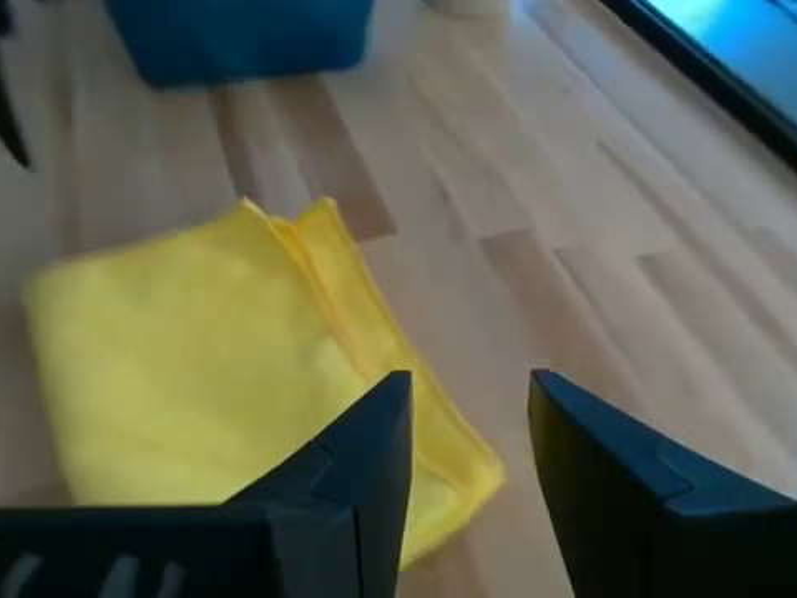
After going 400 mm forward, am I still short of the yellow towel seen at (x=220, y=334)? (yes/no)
no

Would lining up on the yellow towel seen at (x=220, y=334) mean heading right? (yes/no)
no

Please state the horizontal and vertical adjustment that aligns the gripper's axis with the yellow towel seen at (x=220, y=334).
left 116 mm / down 57 mm

